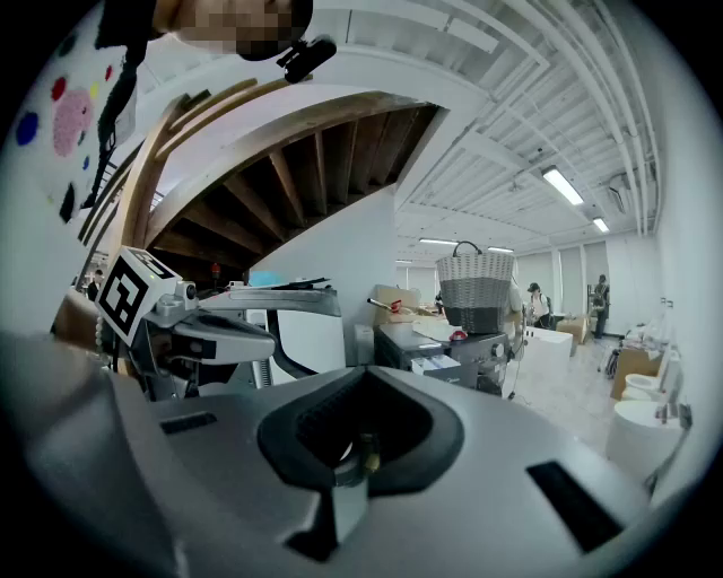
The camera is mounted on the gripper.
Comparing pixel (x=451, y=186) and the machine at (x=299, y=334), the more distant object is pixel (x=451, y=186).
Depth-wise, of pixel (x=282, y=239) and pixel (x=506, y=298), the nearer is pixel (x=506, y=298).
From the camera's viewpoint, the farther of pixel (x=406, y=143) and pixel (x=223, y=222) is pixel (x=406, y=143).
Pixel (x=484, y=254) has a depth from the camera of 2.3 feet.
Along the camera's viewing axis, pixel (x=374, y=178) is 6.1 feet out.
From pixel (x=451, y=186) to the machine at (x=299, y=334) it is 9.3 feet.
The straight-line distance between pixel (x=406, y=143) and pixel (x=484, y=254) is 5.0 feet.
